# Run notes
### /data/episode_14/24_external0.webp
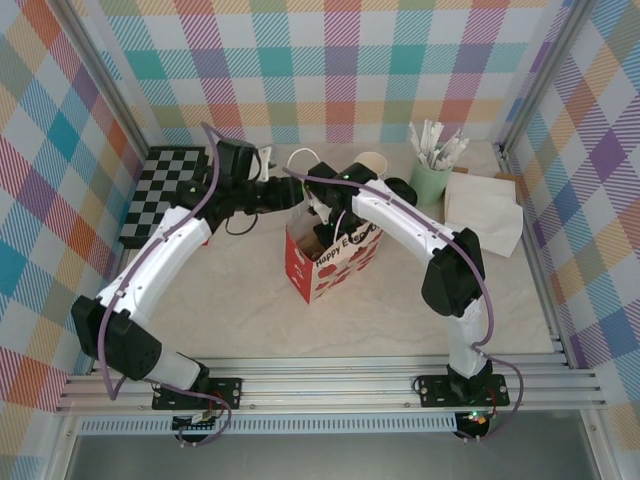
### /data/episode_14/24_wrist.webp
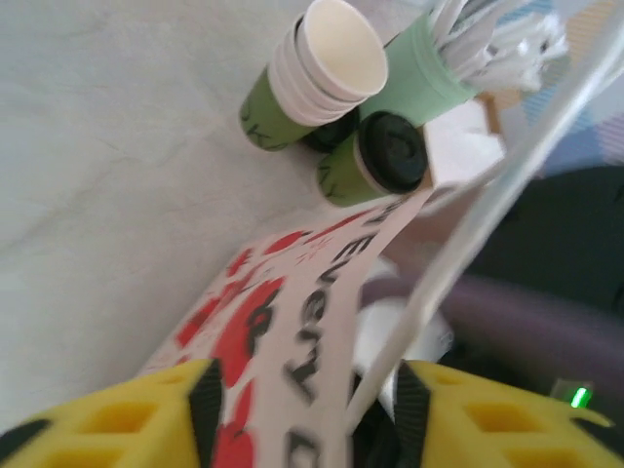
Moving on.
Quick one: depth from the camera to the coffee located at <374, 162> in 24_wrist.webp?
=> Depth: 365 mm.
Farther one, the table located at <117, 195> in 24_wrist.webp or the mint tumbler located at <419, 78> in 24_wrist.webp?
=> Farther: the mint tumbler
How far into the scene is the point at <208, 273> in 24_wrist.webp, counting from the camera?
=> Maybe 366 mm.
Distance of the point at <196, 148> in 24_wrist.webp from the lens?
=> 387 mm.
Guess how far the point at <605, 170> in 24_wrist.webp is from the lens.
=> About 92 mm.
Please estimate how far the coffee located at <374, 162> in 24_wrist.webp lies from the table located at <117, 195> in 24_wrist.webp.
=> The distance is about 236 mm.
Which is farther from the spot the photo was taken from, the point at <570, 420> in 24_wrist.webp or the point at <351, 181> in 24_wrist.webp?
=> The point at <351, 181> in 24_wrist.webp sits farther back.
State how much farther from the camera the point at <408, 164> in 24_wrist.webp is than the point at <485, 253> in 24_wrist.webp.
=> The point at <408, 164> in 24_wrist.webp is 272 mm farther back.
